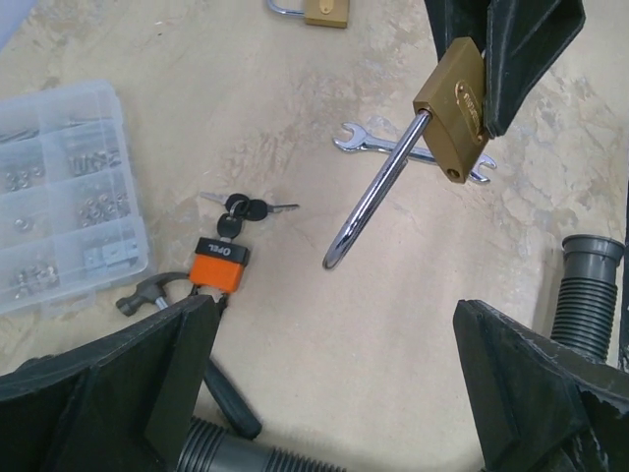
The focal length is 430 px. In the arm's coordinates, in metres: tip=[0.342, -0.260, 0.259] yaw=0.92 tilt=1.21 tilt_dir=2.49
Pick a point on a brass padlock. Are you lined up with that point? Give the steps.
Brass padlock: pixel (452, 92)
Going straight down, the gripper lands at: (341, 366)
Gap right in the image ≈ 0.052 m
Gap up in the image ≈ 0.105 m
Image right, in the arm's axes = (cos(yaw), sin(yaw)) = (cos(0.92), sin(0.92)) = (0.606, 0.796)
Image up, in the arm's axes = (-sin(yaw), cos(yaw)) = (-0.796, 0.606)
Move = gap right · image right + gap up · image up = 0.052 · (0.606, 0.796) + 0.105 · (-0.796, 0.606) = (-0.052, 0.105) m
Target = tip + move = (0.342, -0.260) + (-0.052, 0.105) = (0.290, -0.155) m
Distance to move = √((-0.052)² + 0.105²) = 0.117 m
Lined up (within 0.02 m)? 0.117 ≥ 0.02, so no
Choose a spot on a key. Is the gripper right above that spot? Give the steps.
Key: pixel (261, 208)
Going straight down, the gripper lands at: (341, 366)
Gap right in the image ≈ -0.081 m
Gap up in the image ≈ 0.147 m
Image right, in the arm's axes = (cos(yaw), sin(yaw)) = (cos(0.92), sin(0.92)) = (0.606, 0.796)
Image up, in the arm's axes = (-sin(yaw), cos(yaw)) = (-0.796, 0.606)
Move = gap right · image right + gap up · image up = -0.081 · (0.606, 0.796) + 0.147 · (-0.796, 0.606) = (-0.166, 0.025) m
Target = tip + move = (0.342, -0.260) + (-0.166, 0.025) = (0.176, -0.235) m
Distance to move = √((-0.166)² + 0.025²) = 0.168 m
Lined up (within 0.02 m)? 0.168 ≥ 0.02, so no
